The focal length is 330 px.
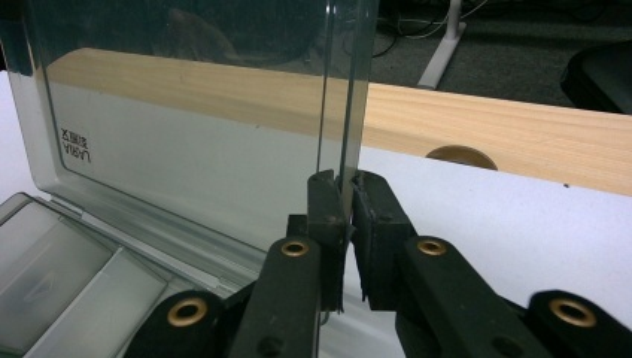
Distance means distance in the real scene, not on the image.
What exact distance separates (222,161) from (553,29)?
5.542ft

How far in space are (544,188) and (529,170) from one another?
44 mm

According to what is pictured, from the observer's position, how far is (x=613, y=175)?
0.651ft

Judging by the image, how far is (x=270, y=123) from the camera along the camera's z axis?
12.0 centimetres

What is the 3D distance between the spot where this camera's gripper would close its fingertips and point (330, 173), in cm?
1.3

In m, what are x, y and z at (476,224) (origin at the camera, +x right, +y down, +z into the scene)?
(0.083, 0.024, 0.167)

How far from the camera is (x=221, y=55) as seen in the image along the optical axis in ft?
0.415

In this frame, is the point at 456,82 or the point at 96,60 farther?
the point at 456,82

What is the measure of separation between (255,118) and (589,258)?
161 mm

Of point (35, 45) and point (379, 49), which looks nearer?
point (35, 45)

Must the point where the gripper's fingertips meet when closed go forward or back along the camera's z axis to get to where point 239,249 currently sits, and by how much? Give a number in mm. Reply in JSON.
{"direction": "forward", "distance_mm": 46}

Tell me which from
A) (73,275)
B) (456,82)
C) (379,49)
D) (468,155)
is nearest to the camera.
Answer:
(73,275)

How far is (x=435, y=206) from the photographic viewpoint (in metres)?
0.178

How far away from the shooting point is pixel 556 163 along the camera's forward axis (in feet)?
0.692

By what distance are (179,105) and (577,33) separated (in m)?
1.689

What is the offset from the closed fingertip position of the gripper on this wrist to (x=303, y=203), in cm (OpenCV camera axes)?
(-1.3, 0.3, 1.0)

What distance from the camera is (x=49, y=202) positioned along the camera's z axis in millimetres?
183

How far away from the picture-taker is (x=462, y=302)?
0.056m

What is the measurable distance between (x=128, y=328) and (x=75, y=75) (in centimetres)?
13.2

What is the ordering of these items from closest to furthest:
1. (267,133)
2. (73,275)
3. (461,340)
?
1. (461,340)
2. (267,133)
3. (73,275)

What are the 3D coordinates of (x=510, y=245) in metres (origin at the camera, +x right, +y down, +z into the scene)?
(0.095, 0.033, 0.157)

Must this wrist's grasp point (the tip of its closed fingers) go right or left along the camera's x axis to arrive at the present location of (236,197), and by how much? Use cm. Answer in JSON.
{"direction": "left", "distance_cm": 4.5}

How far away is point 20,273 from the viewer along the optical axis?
15.7 cm

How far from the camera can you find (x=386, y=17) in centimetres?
148.9

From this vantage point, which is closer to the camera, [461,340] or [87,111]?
[461,340]

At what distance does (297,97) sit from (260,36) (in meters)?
0.027

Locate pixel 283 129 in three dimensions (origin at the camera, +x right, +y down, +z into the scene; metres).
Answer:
(-0.011, -0.018, 0.115)
